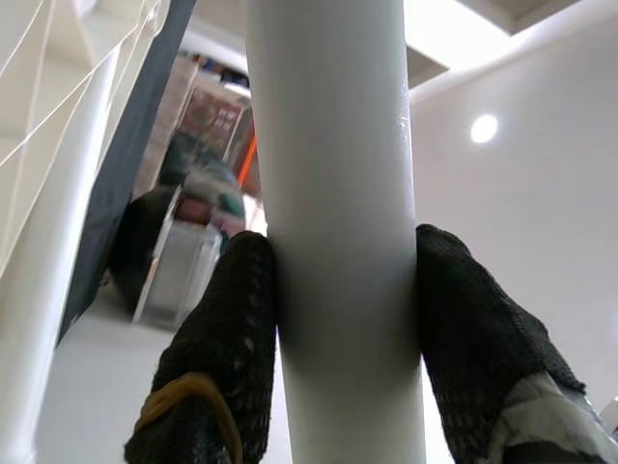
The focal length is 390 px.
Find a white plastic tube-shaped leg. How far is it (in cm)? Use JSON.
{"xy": [329, 89], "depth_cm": 7.3}
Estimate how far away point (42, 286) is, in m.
0.30
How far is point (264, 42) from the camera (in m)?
0.08
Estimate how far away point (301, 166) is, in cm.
7.7
